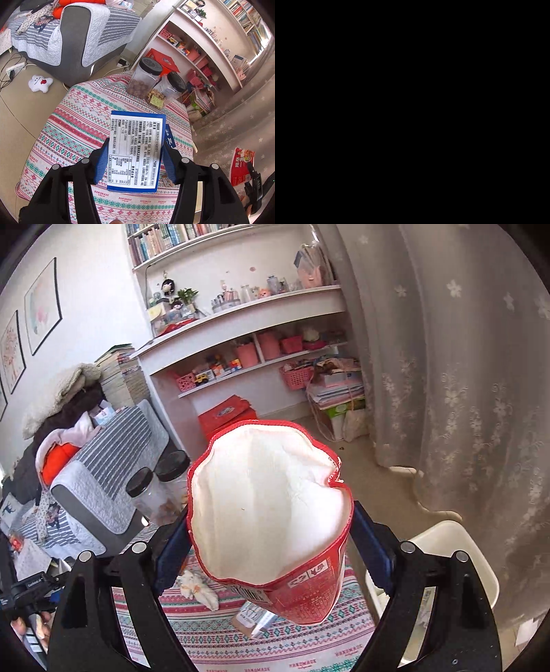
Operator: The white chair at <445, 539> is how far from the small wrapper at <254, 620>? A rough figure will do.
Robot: 39 cm
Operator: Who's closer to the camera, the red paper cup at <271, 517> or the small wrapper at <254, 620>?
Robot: The red paper cup
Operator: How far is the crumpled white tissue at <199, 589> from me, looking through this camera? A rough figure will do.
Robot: 32 cm
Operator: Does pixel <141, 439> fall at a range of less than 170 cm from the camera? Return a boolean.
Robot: True
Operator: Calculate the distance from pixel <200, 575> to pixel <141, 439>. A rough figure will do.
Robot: 78 cm
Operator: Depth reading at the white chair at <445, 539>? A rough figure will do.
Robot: 30 cm
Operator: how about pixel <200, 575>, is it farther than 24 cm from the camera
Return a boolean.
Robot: True
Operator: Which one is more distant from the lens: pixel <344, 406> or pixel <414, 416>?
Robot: Pixel <344, 406>
